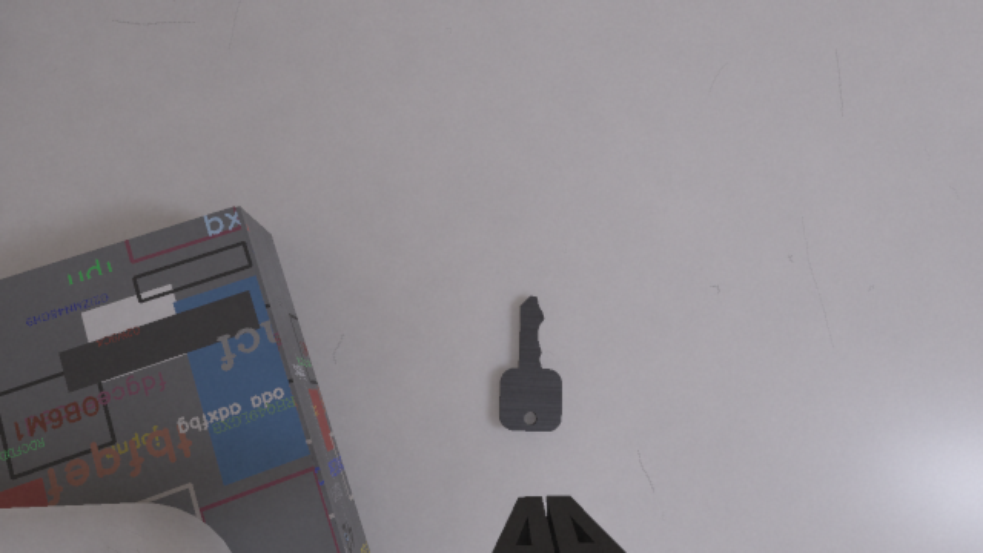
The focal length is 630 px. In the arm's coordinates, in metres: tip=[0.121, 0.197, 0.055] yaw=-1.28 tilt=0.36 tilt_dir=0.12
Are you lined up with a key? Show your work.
Key: pixel (530, 380)
Going straight down, the gripper lands at: (510, 468)
Offset right in the image: about 0.007 m
Offset up in the image: about 0.026 m
Image right, in the arm's axes = (cos(yaw), sin(yaw)) = (cos(-1.28), sin(-1.28)) = (0.287, -0.958)
Image up, in the arm's axes = (-sin(yaw), cos(yaw)) = (0.958, 0.287)
Move = offset right * image right + offset up * image up = 0.007 * (0.287, -0.958) + 0.026 * (0.958, 0.287) = (0.027, 0.001) m
Target = tip + move = (0.121, 0.197) + (0.027, 0.001) = (0.148, 0.198) m
Distance to move = sqrt(0.027^2 + 0.001^2) = 0.027 m
Lined up (within 0.02 m)? 0.027 >= 0.02, so no
